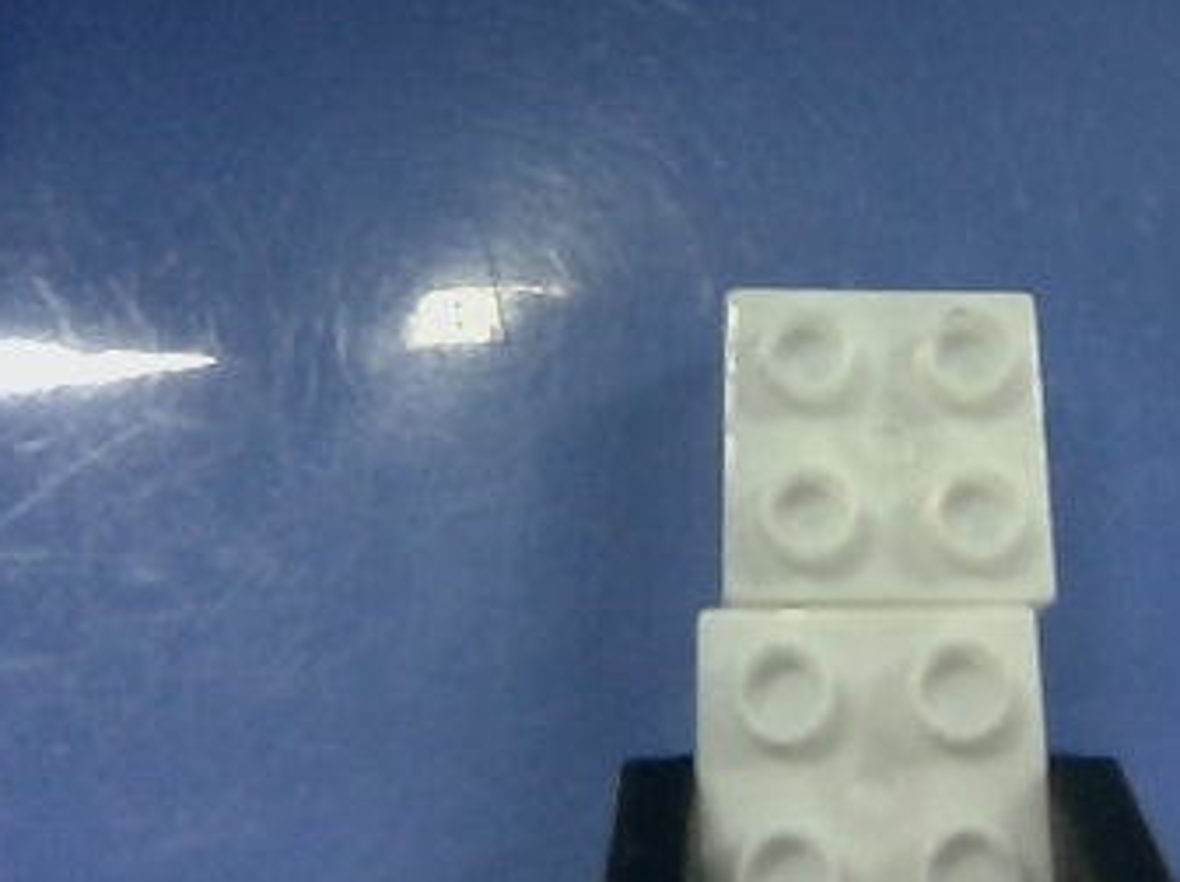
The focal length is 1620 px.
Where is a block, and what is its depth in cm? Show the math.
Position in the image: (887, 411)
Opposite edges: (726, 448), (1041, 448)
Size in the image = 1041 − 726 = 315 px
Physical size ≈ 3.1 cm
Depth = focal length × physical size / size in the image = 1620 × 3.1 / 315 = 15.9 cm
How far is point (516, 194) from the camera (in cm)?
19.0
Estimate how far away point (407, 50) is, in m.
0.20
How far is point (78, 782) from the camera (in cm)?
16.2
